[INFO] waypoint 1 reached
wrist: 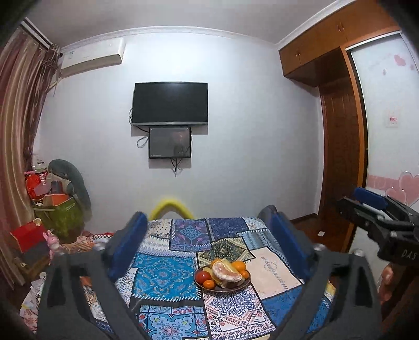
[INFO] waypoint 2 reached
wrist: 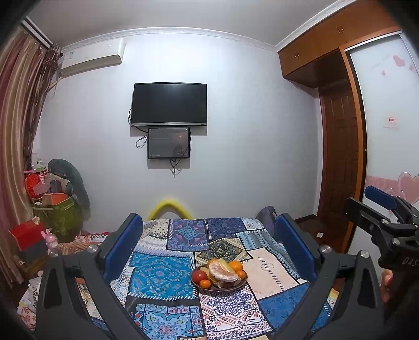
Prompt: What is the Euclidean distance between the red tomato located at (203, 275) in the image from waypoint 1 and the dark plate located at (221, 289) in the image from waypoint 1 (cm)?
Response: 8

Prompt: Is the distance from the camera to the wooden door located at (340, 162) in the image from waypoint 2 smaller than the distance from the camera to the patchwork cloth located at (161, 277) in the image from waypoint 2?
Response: no

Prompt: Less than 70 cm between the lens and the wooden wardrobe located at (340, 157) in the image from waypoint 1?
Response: no

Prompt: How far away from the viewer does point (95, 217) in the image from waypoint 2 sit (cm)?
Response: 136

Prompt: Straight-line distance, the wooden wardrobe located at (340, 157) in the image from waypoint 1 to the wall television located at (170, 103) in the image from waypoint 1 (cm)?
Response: 217

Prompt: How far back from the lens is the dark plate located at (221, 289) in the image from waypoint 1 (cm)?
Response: 40

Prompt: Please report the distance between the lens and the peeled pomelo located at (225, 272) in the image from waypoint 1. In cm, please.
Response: 43

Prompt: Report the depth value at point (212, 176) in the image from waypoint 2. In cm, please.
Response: 164

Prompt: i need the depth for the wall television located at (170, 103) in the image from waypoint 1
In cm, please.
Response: 139

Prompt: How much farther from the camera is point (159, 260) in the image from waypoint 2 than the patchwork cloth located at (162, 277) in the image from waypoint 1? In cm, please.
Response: 10

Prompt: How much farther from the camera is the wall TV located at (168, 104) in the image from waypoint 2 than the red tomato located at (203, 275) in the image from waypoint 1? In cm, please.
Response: 96

